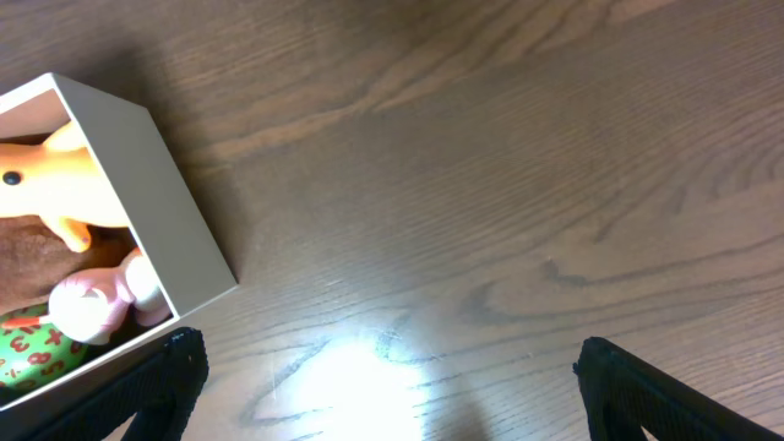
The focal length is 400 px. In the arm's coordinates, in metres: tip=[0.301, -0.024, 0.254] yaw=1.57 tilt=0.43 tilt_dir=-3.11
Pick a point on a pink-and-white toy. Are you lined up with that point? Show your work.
Pink-and-white toy: at (93, 298)
Going straight down, the gripper lands at: (393, 258)
Offset right in the image ~ -0.220 m
Offset up in the image ~ -0.023 m
Image right, in the arm's axes = (cos(yaw), sin(yaw)) = (cos(1.57), sin(1.57)) = (0.001, 1.000)
Image up, in the arm's axes = (-sin(yaw), cos(yaw)) = (-1.000, 0.001)
Move = offset right * image right + offset up * image up = -0.220 * (0.001, 1.000) + (-0.023) * (-1.000, 0.001) = (0.023, -0.220) m
Goal = tip + move = (0.301, -0.024) + (0.023, -0.220) = (0.324, -0.244) m
Length of the move = sqrt(0.023**2 + (-0.220)**2) = 0.221 m
Lined up (within 0.02 m)? 0.221 >= 0.02, so no
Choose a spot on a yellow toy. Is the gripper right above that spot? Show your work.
Yellow toy: at (55, 188)
Going straight down, the gripper lands at: (393, 258)
Offset right in the image ~ -0.252 m
Offset up in the image ~ 0.058 m
Image right, in the arm's axes = (cos(yaw), sin(yaw)) = (cos(1.57), sin(1.57)) = (0.001, 1.000)
Image up, in the arm's axes = (-sin(yaw), cos(yaw)) = (-1.000, 0.001)
Move = offset right * image right + offset up * image up = -0.252 * (0.001, 1.000) + 0.058 * (-1.000, 0.001) = (-0.058, -0.252) m
Goal = tip + move = (0.301, -0.024) + (-0.058, -0.252) = (0.243, -0.276) m
Length of the move = sqrt((-0.058)**2 + (-0.252)**2) = 0.259 m
Lined up (within 0.02 m)? 0.259 >= 0.02, so no
